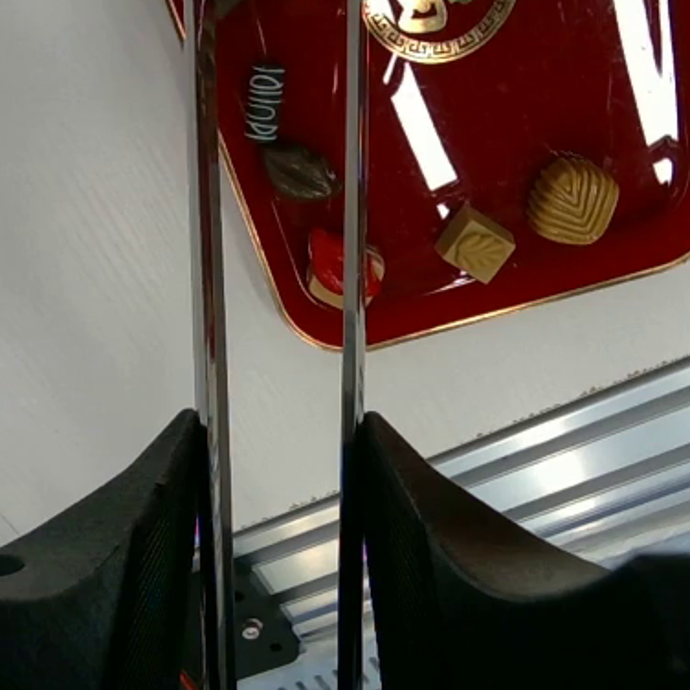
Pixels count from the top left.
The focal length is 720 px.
Operator: Which side of the frame must the tan square be shifted toward so it is in line with the gripper?
Robot: left
Operator: Name the horizontal side of the red tray seen at (593, 54), as seen in the picture, where the gripper is.
Robot: left
Operator: Tell me whether the red tray seen at (593, 54) needs to go down or up in the image to reach the tan square.
Robot: down
